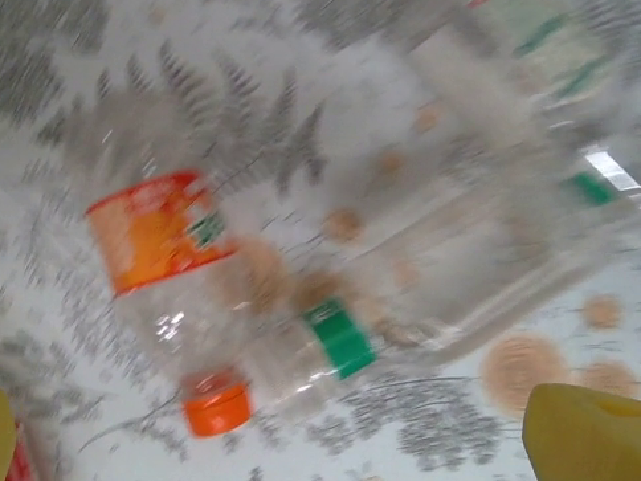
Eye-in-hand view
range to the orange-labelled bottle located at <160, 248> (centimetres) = 21.3
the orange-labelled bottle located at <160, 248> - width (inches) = 2.2
